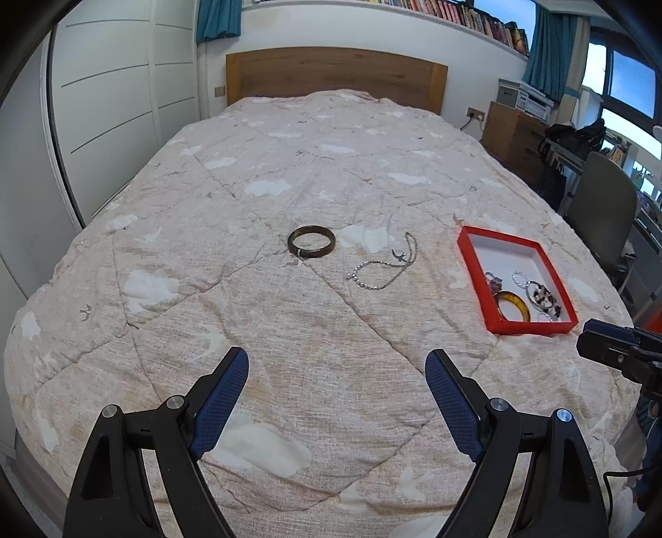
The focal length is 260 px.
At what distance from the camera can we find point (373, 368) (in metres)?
0.272

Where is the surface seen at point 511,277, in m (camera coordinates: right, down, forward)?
(0.320, -0.009, 0.388)

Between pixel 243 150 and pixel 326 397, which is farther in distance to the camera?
pixel 243 150

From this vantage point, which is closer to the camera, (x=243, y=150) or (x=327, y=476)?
(x=327, y=476)

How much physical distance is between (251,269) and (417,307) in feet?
0.762

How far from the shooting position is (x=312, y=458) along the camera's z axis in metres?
0.198

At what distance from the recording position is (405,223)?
0.453 m

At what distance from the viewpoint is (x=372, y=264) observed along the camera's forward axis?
0.369 meters

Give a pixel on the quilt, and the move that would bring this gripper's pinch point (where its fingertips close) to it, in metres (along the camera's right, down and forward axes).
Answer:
(290,339), offset (-0.053, 0.032, 0.161)

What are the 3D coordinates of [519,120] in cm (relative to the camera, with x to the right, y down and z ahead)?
(128.0, -112.4, 115.7)

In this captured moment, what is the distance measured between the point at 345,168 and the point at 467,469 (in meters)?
0.670

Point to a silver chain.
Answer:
(383, 265)

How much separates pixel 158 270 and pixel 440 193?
63.4cm

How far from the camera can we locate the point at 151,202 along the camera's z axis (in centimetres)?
47.7

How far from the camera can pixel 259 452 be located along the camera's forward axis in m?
0.197

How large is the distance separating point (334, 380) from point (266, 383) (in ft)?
0.240

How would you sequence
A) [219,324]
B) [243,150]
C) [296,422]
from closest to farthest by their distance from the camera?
1. [296,422]
2. [219,324]
3. [243,150]

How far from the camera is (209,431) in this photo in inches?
2.56

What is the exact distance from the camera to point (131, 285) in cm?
30.2

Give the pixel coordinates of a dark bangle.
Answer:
(312, 242)
